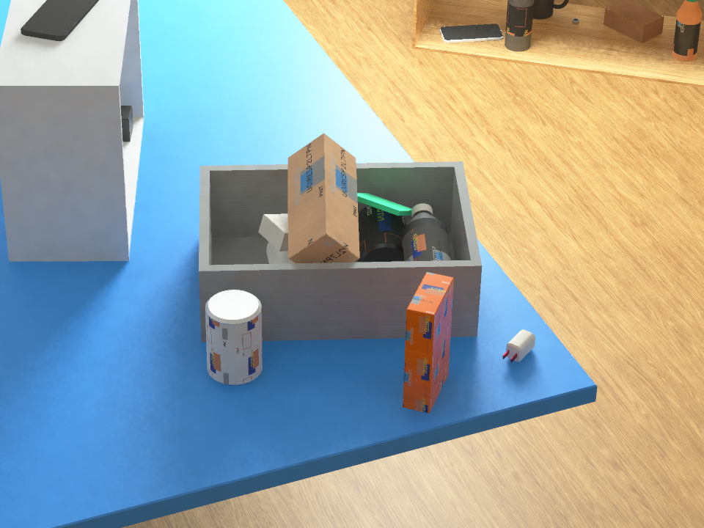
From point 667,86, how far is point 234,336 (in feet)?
7.07

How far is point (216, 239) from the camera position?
9.649 ft

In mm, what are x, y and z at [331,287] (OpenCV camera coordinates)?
(-27, 31, 2703)

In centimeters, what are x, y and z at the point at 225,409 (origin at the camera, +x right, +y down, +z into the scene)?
(-16.6, 19.1, 263.0)

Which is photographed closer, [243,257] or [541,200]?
[243,257]

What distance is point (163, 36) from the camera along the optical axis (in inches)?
135.37

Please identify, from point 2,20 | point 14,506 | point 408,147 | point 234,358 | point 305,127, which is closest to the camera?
point 14,506

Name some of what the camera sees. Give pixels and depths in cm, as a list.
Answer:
- tile (383, 204): 281.2 cm
- box (323, 204): 271.2 cm

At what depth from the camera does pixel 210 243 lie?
280.6cm

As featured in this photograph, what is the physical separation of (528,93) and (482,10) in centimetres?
38.2

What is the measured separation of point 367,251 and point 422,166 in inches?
6.55

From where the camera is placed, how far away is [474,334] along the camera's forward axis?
108.81 inches

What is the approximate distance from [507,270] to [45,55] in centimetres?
139.3

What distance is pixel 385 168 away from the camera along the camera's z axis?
2.89 meters

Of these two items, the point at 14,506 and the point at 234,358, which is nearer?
the point at 14,506

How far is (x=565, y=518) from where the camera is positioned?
3361 mm

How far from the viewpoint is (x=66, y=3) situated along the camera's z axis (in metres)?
2.90

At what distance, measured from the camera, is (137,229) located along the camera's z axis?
296.3cm
